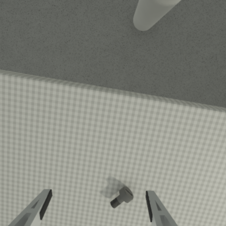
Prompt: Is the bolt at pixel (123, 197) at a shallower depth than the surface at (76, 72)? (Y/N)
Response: Y.

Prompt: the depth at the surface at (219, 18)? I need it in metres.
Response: I'd estimate 0.858 metres.

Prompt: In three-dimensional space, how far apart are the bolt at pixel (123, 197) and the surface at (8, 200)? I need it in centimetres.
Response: They're about 19.4 centimetres apart.

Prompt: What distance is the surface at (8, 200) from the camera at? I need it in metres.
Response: I'd say 0.333 metres.

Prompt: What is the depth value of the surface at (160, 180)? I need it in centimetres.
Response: Its depth is about 31.2 centimetres.

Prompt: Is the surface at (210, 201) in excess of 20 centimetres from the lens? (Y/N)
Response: Y.

